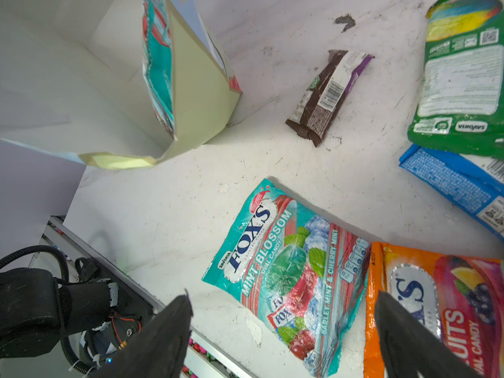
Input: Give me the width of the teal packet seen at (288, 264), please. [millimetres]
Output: Looks like 157 mm.
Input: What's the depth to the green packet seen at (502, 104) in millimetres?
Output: Somewhere near 178 mm.
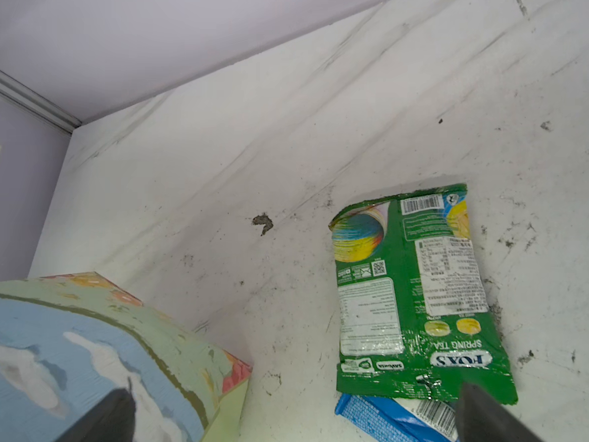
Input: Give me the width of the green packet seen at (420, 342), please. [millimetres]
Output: Looks like 119 mm.
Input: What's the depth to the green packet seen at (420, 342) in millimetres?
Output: Somewhere near 268 mm.
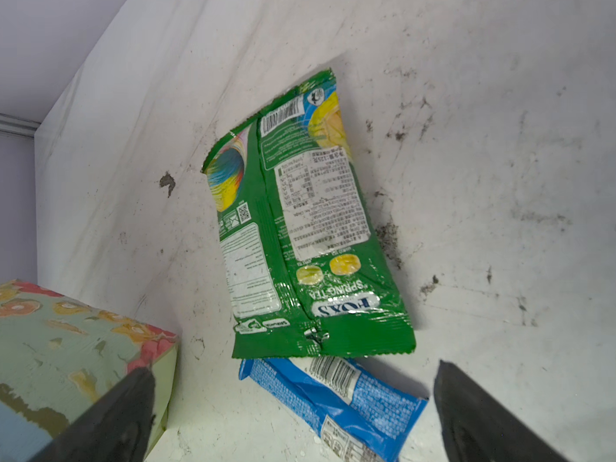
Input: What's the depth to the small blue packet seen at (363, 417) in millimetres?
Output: Somewhere near 171 mm.
